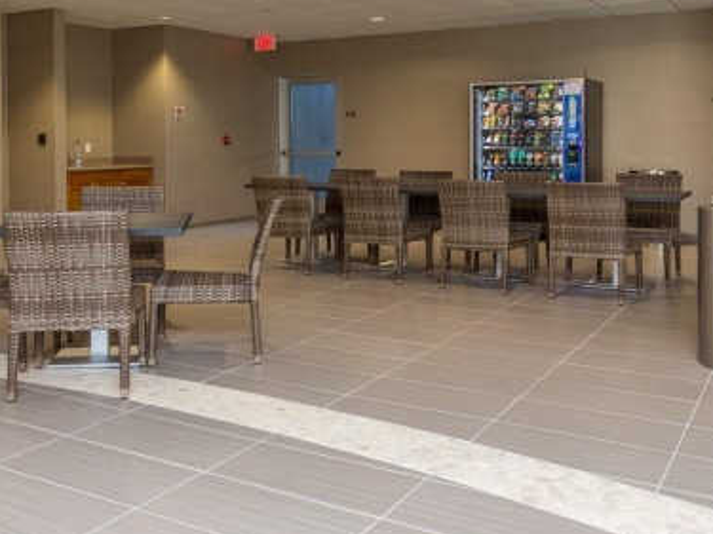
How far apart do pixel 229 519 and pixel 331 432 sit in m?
0.86

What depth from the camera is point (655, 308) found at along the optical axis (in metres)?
6.20

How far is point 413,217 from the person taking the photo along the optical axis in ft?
27.7

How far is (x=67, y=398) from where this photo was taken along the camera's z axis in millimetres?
3908

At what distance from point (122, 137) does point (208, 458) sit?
28.1 feet

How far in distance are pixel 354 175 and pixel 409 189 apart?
1.71 ft

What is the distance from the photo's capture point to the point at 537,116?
1049cm

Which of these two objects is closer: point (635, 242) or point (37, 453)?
point (37, 453)

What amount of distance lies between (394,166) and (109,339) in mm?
7730

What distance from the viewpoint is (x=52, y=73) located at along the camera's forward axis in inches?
366

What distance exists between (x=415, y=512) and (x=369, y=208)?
4.44 metres

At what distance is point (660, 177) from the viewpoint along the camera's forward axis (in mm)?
7349

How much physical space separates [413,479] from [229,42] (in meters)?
9.77

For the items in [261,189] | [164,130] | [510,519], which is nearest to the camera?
[510,519]

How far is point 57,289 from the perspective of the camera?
3.77 metres

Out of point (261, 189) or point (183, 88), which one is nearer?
point (261, 189)

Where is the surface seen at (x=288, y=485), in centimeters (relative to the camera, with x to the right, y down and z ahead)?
(-24, 73, 296)

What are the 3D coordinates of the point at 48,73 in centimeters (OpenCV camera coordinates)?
(-356, -224, 933)

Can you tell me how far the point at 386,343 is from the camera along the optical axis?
198 inches

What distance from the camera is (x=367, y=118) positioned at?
474 inches

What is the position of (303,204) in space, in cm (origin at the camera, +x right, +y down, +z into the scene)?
(-48, -56, 742)

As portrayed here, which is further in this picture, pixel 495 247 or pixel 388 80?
pixel 388 80

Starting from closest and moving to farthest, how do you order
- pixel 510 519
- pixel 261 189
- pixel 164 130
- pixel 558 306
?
pixel 510 519 → pixel 558 306 → pixel 261 189 → pixel 164 130
